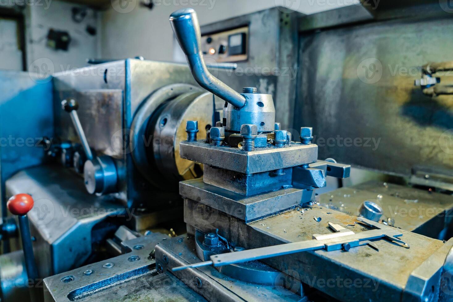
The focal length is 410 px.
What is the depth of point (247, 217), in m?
0.562
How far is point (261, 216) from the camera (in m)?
0.585
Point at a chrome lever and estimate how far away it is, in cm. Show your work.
Pixel: (195, 56)
Edge pixels: (174, 12), (236, 107)
Size in pixels = √((236 - 174)² + (107 - 12)²) = 113 px
Physical size ≈ 14.6 cm
Distance from the camera = focal length × physical size / size in pixels = 410 × 14.6 / 113 = 53.0 cm
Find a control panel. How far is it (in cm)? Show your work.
Pixel: (226, 45)
Edge pixels: (201, 48), (247, 42)
Size in pixels = √((247 - 201)² + (48 - 42)²) = 46 px
Physical size ≈ 15.8 cm
Distance from the camera = focal length × physical size / size in pixels = 410 × 15.8 / 46 = 140.8 cm
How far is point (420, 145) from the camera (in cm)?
103.8
